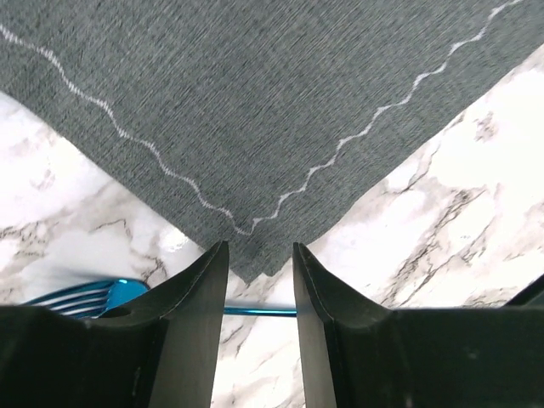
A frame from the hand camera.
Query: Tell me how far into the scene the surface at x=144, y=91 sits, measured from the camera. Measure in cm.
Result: Around 13.6cm.
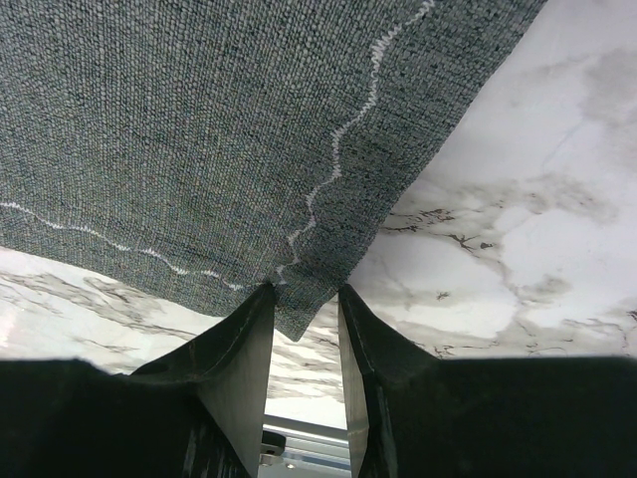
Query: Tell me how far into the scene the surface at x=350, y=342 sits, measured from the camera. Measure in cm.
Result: Around 9.1cm.
